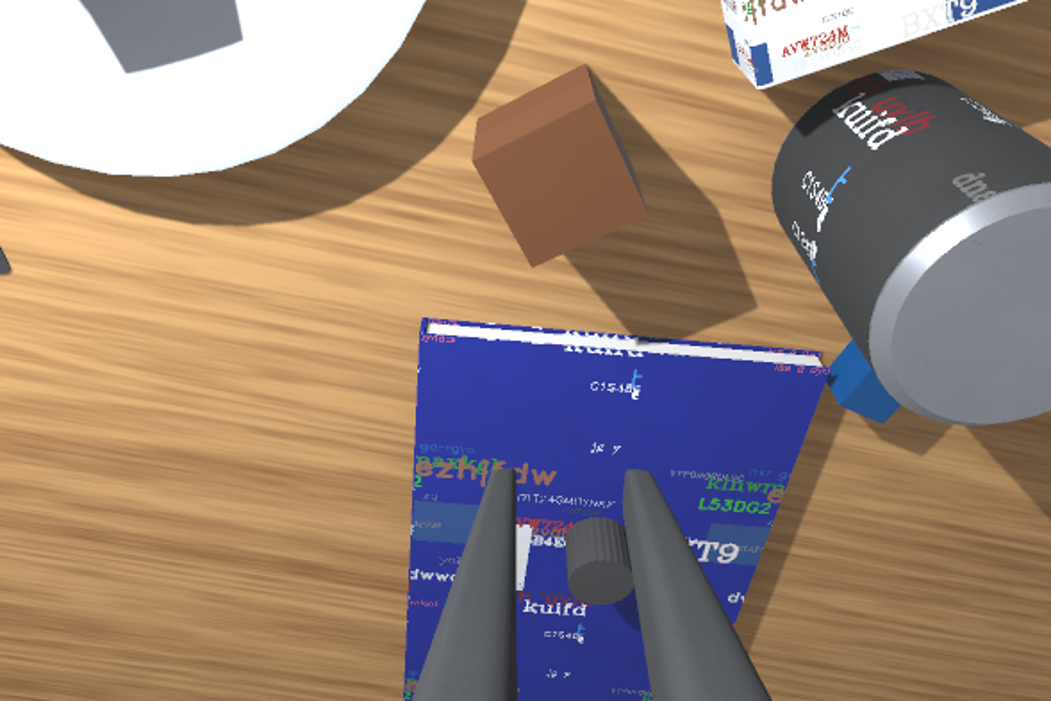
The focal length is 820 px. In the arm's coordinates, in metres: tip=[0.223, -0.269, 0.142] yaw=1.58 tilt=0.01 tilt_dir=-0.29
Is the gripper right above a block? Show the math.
Block: at (557, 166)
Going straight down, the gripper lands at: (543, 159)
Error right in the image ≈ 0.005 m
Error up in the image ≈ -0.003 m
Image right, in the arm's axes = (cos(yaw), sin(yaw)) = (cos(1.58), sin(1.58)) = (-0.009, 1.000)
Image up, in the arm's axes = (-sin(yaw), cos(yaw)) = (-1.000, -0.009)
Move = error right × image right + error up × image up = 0.005 × (-0.009, 1.000) + (-0.003) × (-1.000, -0.009) = (0.003, 0.005) m
New position = tip + move = (0.223, -0.269) + (0.003, 0.005) = (0.226, -0.264) m
Distance to move = √(0.003² + 0.005²) = 0.006 m
Lined up (within 0.02 m)? 0.006 < 0.02, so yes
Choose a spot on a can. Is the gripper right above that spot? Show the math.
Can: at (960, 248)
Going straight down, the gripper lands at: (543, 159)
Error right in the image ≈ 0.100 m
Error up in the image ≈ 0.002 m
Image right, in the arm's axes = (cos(yaw), sin(yaw)) = (cos(1.58), sin(1.58)) = (-0.009, 1.000)
Image up, in the arm's axes = (-sin(yaw), cos(yaw)) = (-1.000, -0.009)
Move = error right × image right + error up × image up = 0.100 × (-0.009, 1.000) + 0.002 × (-1.000, -0.009) = (-0.003, 0.100) m
New position = tip + move = (0.223, -0.269) + (-0.003, 0.100) = (0.220, -0.169) m
Distance to move = √((-0.003)² + 0.100²) = 0.100 m
Lined up (within 0.02 m)? 0.100 ≥ 0.02, so no
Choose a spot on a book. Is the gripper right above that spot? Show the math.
Book: at (571, 473)
Going straight down, the gripper lands at: (543, 159)
Error right in the image ≈ 0.019 m
Error up in the image ≈ -0.159 m
Image right, in the arm's axes = (cos(yaw), sin(yaw)) = (cos(1.58), sin(1.58)) = (-0.009, 1.000)
Image up, in the arm's axes = (-sin(yaw), cos(yaw)) = (-1.000, -0.009)
Move = error right × image right + error up × image up = 0.019 × (-0.009, 1.000) + (-0.159) × (-1.000, -0.009) = (0.159, 0.020) m
New position = tip + move = (0.223, -0.269) + (0.159, 0.020) = (0.382, -0.249) m
Distance to move = √(0.159² + 0.020²) = 0.160 m
Lined up (within 0.02 m)? 0.160 ≥ 0.02, so no
